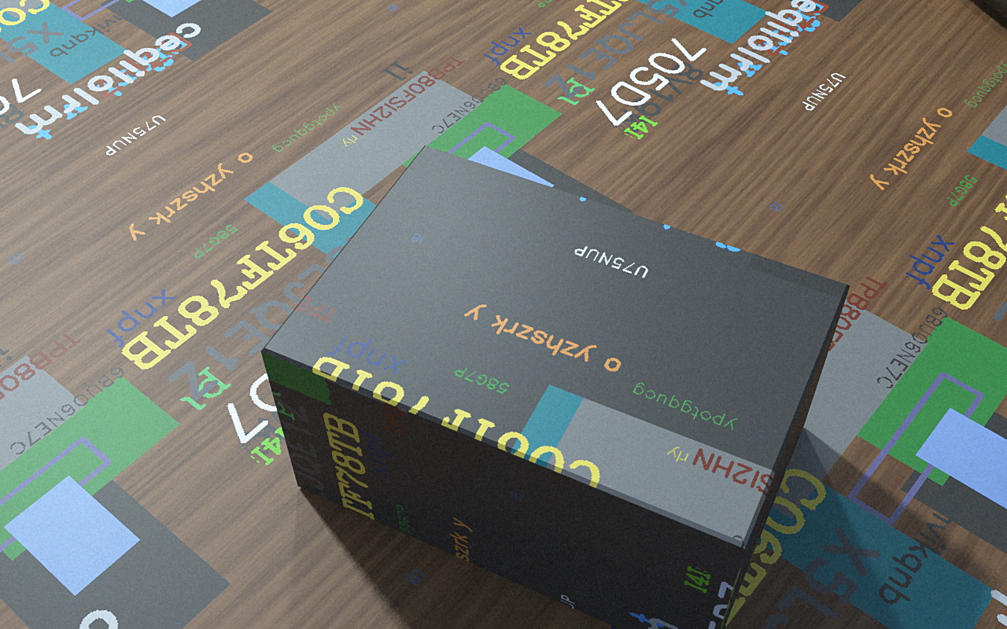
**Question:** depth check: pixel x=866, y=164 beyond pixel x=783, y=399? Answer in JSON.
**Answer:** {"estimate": true}

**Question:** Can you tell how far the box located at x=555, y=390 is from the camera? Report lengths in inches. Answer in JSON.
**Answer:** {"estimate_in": 10.1}

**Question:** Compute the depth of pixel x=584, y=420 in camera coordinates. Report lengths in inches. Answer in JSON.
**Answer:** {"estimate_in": 9.9}

